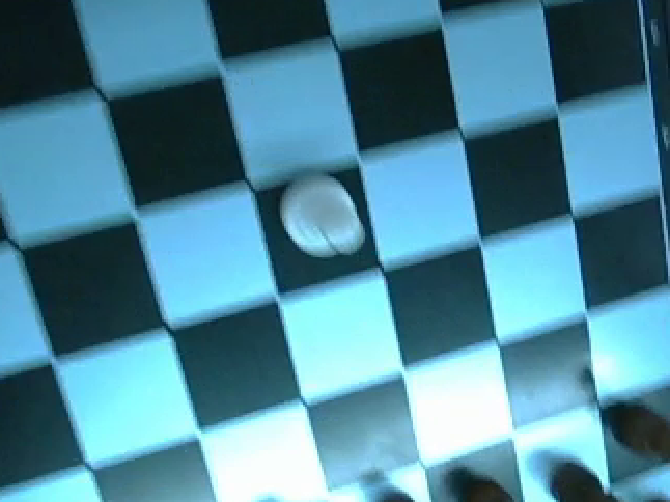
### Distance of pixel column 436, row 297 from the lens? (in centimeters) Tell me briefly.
That's 24.1 cm.

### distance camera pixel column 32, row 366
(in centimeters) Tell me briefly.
Its depth is about 21.4 cm.

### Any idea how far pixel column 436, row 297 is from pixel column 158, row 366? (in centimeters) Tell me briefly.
~8.3 cm

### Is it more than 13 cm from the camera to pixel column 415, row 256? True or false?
true

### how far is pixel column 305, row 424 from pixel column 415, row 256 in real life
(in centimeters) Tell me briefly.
It's about 5.9 cm.

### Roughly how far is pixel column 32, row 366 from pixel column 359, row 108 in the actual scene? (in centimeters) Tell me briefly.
11.2 cm or so.

